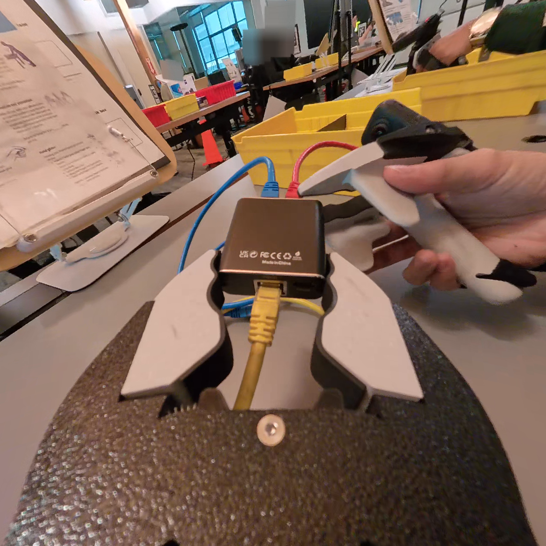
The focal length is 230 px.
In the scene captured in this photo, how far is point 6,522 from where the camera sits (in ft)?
0.537

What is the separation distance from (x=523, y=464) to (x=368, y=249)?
15.2 cm

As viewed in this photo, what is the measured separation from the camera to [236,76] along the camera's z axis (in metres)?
4.870

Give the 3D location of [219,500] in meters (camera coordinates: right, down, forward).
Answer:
(-0.009, 0.040, 0.040)

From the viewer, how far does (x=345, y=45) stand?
227.0cm

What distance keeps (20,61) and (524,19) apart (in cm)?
79.8

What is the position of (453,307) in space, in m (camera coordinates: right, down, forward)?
(0.161, 0.031, 0.205)

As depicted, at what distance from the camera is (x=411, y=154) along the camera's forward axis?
0.148 meters

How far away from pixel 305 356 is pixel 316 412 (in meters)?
0.159

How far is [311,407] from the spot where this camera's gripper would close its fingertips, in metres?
0.120

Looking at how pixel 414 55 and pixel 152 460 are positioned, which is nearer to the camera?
pixel 152 460

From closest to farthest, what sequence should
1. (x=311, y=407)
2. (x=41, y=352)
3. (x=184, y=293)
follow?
(x=184, y=293), (x=311, y=407), (x=41, y=352)

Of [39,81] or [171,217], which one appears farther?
[171,217]

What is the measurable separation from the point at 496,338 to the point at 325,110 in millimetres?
532

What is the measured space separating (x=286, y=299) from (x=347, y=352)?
181 millimetres

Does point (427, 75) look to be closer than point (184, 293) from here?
No

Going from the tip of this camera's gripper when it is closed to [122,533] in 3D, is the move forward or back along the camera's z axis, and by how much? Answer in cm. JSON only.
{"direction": "back", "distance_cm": 10.6}

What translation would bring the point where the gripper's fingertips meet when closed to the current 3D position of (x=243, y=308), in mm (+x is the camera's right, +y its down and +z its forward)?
(-32, 50, 110)

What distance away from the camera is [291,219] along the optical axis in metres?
0.123

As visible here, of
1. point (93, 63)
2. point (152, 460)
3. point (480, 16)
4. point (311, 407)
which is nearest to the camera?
point (152, 460)

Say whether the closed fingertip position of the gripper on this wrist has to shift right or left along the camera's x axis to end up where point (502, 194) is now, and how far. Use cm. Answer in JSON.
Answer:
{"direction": "right", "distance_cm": 13.9}

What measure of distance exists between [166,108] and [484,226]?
80.22 inches

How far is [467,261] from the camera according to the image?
15.9 centimetres

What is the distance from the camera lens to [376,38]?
379.9 cm

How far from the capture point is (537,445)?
13.2 centimetres

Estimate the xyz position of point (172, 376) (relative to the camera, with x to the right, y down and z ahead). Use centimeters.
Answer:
(-2.8, 2.9, 6.3)

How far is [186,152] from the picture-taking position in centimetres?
454.4
